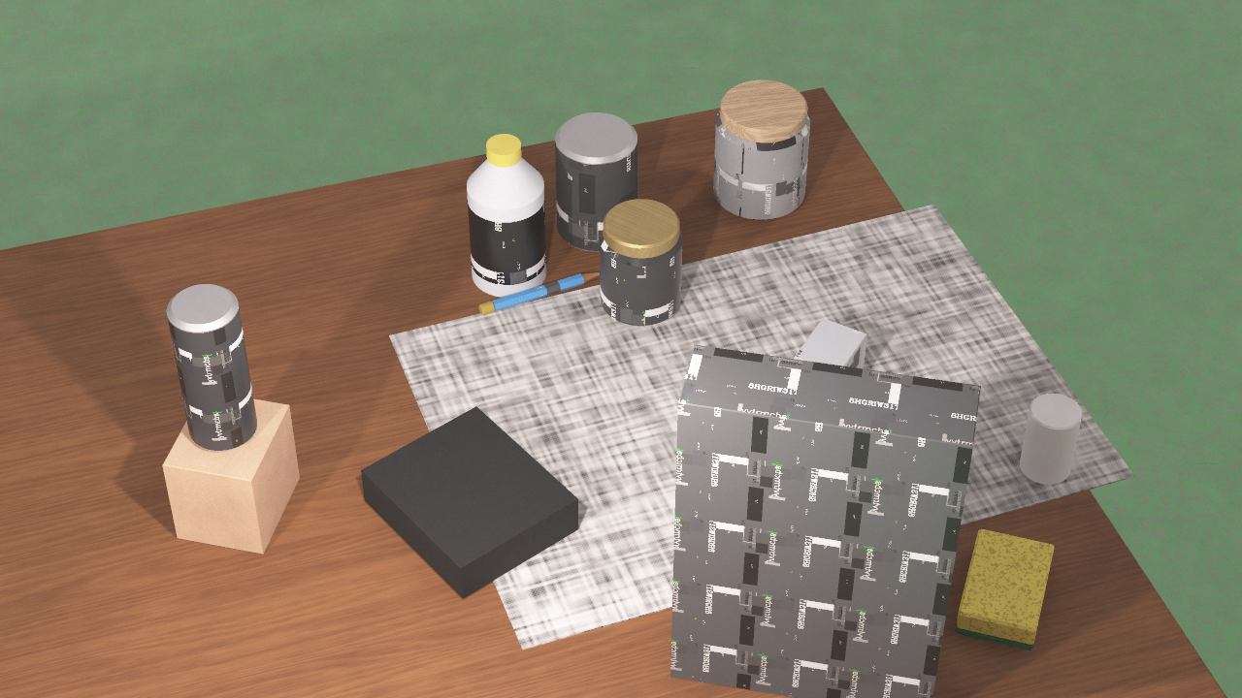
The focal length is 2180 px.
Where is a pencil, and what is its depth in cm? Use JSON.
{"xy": [536, 293], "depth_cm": 194.4}
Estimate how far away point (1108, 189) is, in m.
3.417
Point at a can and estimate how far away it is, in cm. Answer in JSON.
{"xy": [212, 366], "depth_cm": 162.9}
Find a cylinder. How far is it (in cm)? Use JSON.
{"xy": [1050, 438], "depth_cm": 174.9}
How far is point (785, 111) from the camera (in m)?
1.980
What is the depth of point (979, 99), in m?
3.588
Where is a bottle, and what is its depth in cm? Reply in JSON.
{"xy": [506, 220], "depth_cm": 189.4}
